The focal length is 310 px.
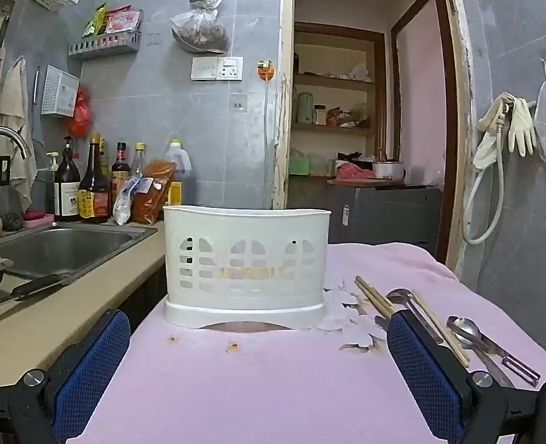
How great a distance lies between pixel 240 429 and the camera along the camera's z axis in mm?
176

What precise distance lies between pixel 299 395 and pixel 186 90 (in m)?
0.963

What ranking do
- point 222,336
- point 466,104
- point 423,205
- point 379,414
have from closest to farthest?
point 379,414, point 222,336, point 466,104, point 423,205

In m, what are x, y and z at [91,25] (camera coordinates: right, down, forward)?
(-0.622, -0.694, 0.771)

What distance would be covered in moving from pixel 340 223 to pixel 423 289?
3.617ft

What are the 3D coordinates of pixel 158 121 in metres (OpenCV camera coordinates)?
(-0.382, -0.338, 0.942)

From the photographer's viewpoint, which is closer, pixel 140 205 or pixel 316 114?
pixel 140 205

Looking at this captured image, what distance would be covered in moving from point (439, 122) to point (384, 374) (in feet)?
5.207

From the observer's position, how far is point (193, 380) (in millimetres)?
227

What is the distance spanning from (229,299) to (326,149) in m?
2.118

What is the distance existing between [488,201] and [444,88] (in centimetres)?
72.3

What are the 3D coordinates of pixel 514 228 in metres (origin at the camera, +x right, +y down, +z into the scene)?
(0.852, 0.020, 0.837)

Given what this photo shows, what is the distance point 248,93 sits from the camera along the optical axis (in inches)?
36.93

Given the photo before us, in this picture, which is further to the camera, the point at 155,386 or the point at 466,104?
the point at 466,104

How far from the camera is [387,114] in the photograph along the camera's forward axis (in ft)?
6.869

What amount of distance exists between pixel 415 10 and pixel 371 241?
4.975ft

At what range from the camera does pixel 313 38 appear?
2097 millimetres

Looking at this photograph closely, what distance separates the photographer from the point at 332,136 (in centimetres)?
227.2

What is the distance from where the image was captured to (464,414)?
0.056 meters

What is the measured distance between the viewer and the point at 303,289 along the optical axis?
13.01 inches

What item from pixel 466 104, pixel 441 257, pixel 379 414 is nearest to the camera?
pixel 379 414

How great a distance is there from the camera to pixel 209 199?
0.990 metres

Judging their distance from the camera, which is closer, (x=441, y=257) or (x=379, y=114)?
(x=441, y=257)
